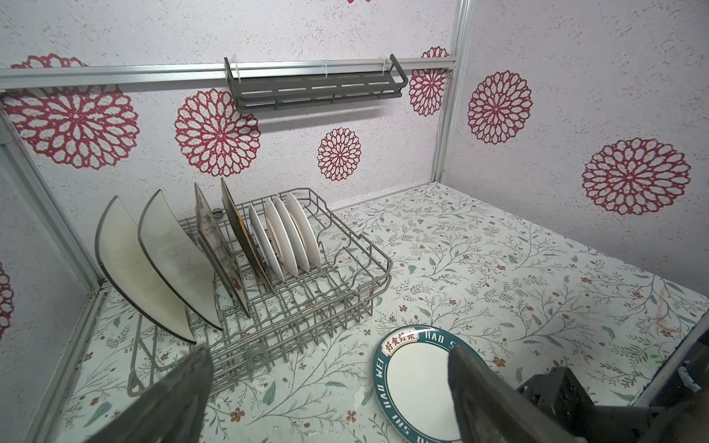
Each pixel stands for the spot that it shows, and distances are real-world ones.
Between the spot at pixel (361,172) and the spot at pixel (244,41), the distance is 51.2 cm.
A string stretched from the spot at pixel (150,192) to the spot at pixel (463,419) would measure 76.4 cm.
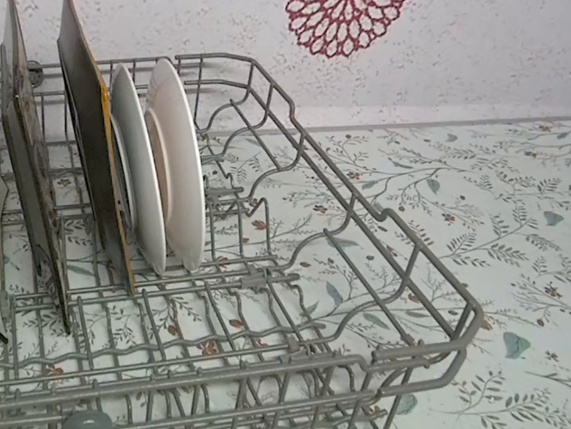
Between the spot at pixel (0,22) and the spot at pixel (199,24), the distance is 25.4 cm.
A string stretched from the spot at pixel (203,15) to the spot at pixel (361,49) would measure 24.0 cm.
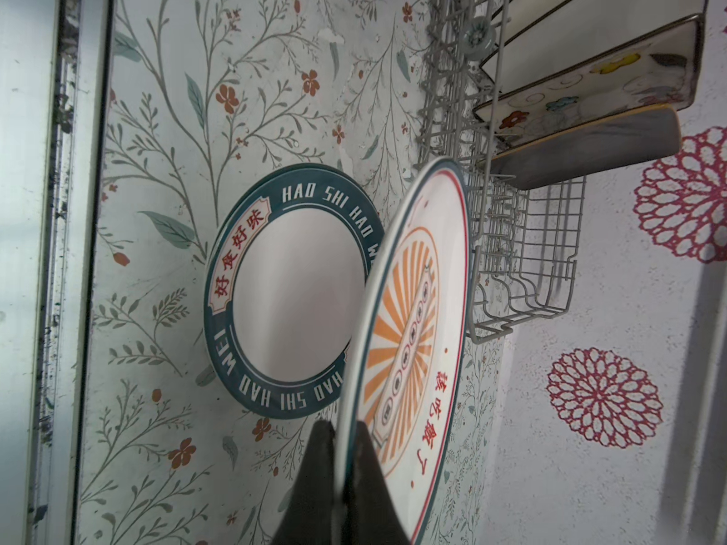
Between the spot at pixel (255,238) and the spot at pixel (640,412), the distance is 73.5 cm.
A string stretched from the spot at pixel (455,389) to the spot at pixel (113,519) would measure 24.2 cm.
